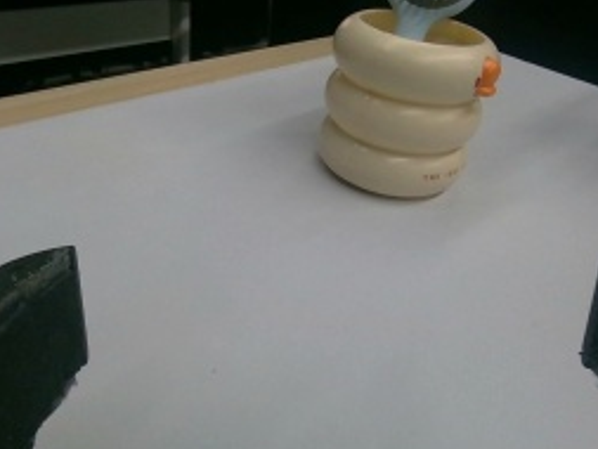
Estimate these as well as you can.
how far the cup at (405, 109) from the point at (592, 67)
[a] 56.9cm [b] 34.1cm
[a]
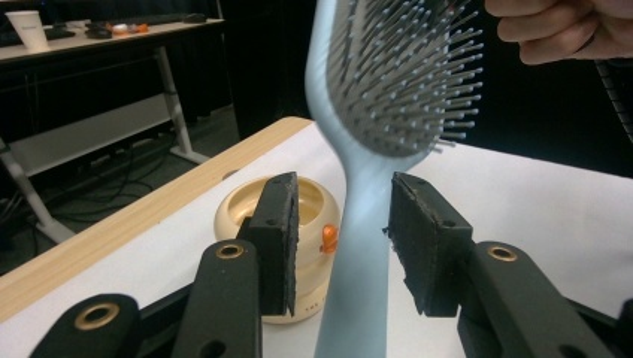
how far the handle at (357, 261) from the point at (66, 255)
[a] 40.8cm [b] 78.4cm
[a]
